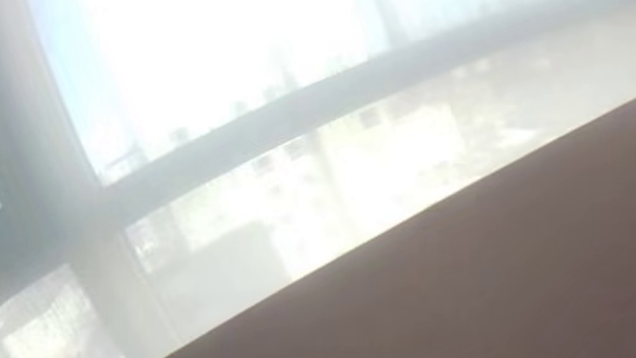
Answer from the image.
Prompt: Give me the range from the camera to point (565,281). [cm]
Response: 32.5 centimeters

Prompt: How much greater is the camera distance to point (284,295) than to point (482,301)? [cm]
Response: 16.4 centimeters

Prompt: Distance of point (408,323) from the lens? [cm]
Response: 36.4 centimeters

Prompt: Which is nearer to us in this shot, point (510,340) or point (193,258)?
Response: point (510,340)

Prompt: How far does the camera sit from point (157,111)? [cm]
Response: 69.3 centimeters

